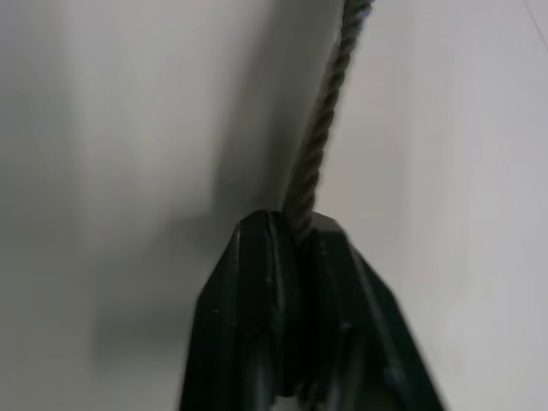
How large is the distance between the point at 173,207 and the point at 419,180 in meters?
0.087

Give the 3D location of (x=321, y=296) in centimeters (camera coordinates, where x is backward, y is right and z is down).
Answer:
(-6.1, 0.9, 1.6)

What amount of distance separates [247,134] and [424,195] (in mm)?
71

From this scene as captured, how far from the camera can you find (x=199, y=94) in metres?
0.095

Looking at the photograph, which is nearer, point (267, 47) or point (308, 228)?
point (308, 228)

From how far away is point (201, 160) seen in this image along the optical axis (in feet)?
0.311

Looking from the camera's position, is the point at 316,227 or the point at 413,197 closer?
the point at 316,227

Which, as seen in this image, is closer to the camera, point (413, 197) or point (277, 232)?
point (277, 232)

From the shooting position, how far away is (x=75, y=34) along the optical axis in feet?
0.282

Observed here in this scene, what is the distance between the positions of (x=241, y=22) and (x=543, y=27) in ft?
0.528

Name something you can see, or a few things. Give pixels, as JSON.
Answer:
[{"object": "belt", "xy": [312, 163]}]

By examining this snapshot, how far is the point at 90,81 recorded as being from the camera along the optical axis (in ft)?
0.285

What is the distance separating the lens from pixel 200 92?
9.6 centimetres

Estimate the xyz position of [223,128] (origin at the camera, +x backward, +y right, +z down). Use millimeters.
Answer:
(-97, -14, -22)

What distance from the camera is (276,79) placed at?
10.2 cm

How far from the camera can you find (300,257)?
7.1 centimetres

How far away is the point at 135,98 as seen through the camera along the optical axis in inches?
3.55
